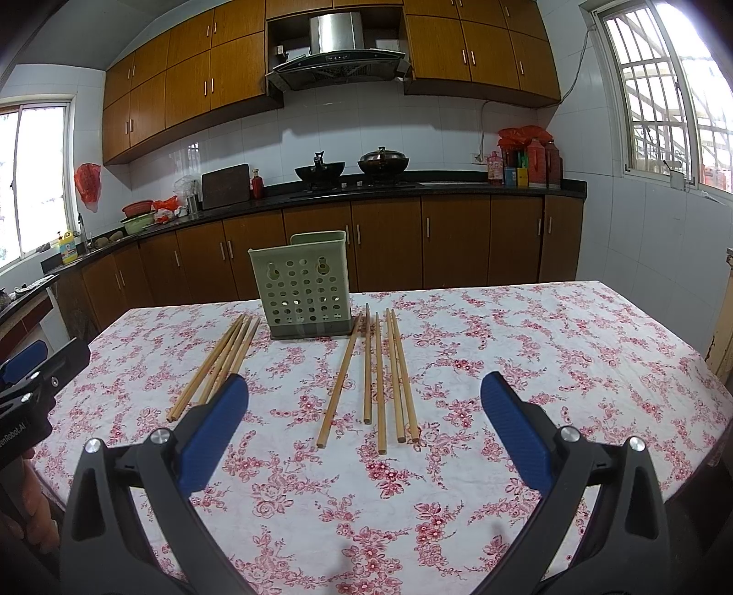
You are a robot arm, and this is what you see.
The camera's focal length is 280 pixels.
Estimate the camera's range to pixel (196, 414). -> 3.0 inches
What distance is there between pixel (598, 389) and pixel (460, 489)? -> 8.4 inches
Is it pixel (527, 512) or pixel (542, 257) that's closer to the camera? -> pixel (527, 512)
